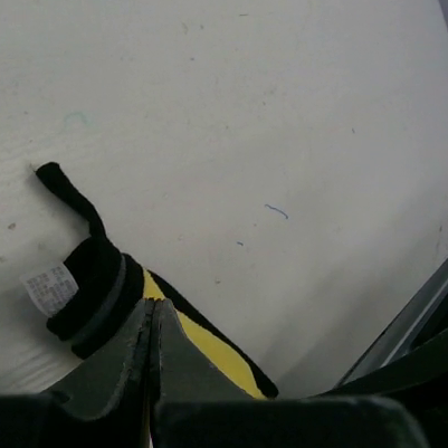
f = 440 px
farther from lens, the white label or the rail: The rail
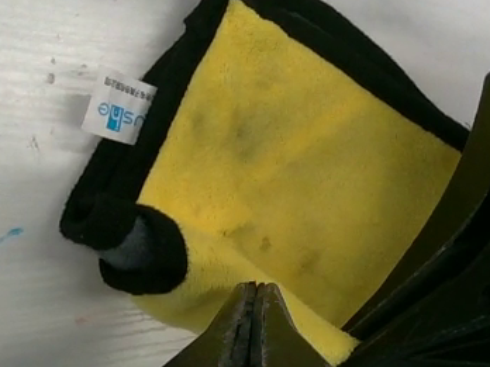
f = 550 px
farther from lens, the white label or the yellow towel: The yellow towel
